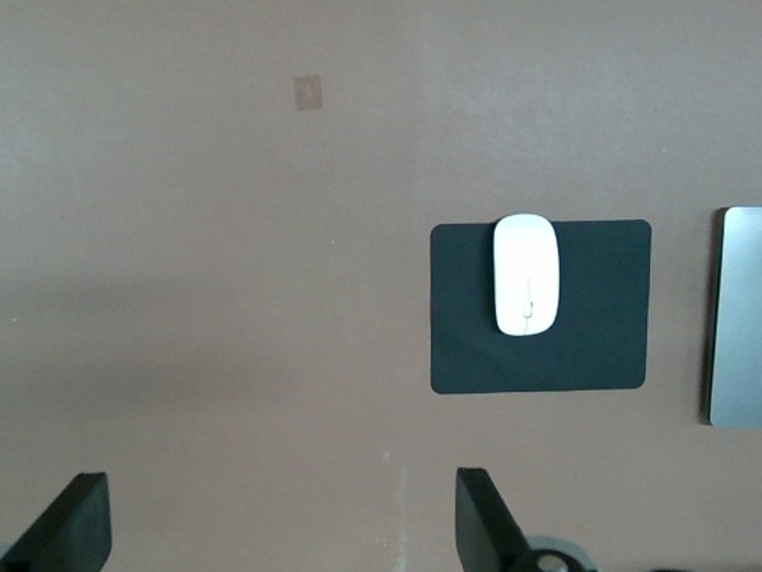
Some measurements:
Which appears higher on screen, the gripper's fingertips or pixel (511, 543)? The gripper's fingertips.
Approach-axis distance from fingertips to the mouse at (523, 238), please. 369 mm.
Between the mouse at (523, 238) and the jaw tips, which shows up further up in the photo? The mouse at (523, 238).
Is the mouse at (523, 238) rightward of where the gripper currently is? Yes.
